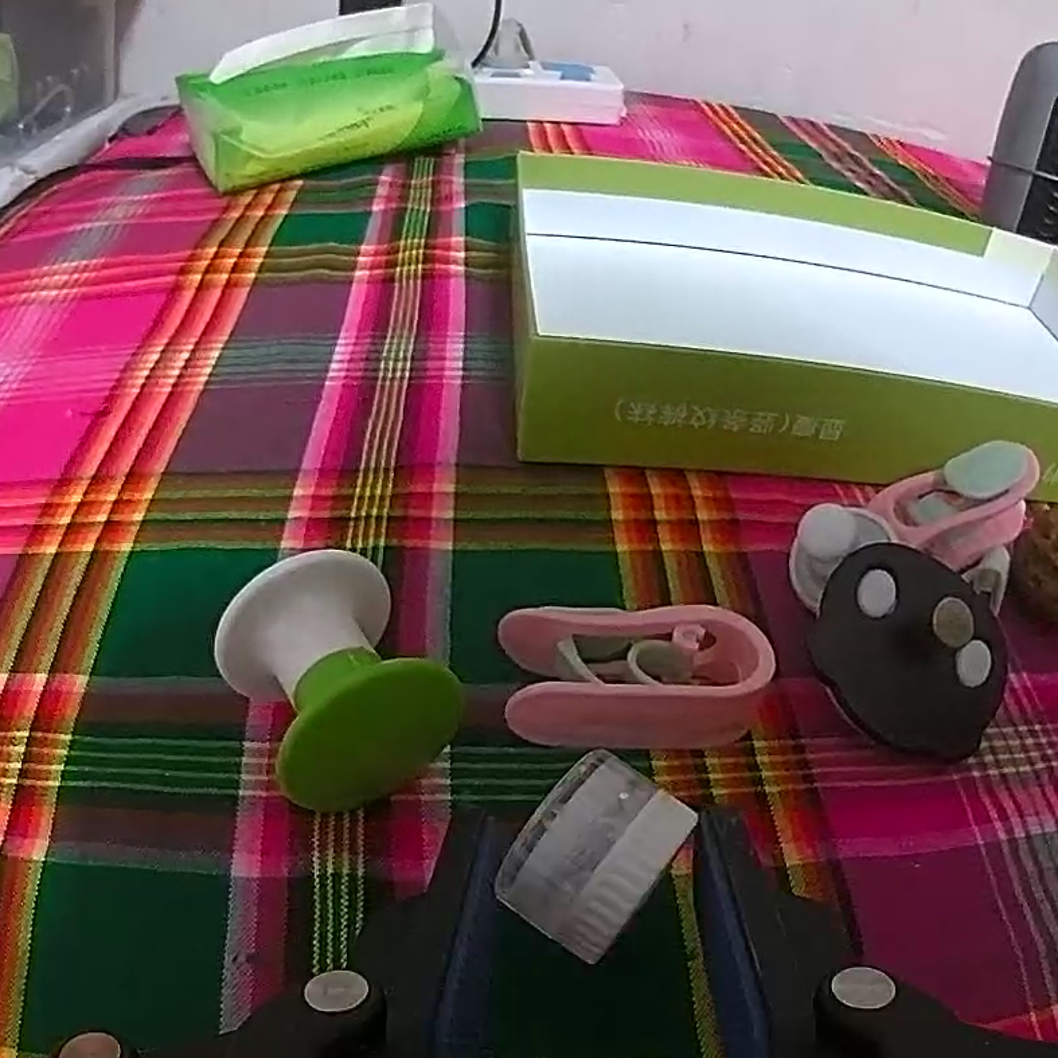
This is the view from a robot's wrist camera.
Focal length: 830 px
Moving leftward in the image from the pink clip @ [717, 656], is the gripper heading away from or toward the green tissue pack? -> toward
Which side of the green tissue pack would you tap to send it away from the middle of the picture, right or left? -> right
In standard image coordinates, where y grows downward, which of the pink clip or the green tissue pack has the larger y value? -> the pink clip
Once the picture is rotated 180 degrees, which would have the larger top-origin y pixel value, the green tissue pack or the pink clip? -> the green tissue pack
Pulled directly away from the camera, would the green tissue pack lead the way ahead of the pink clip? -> yes
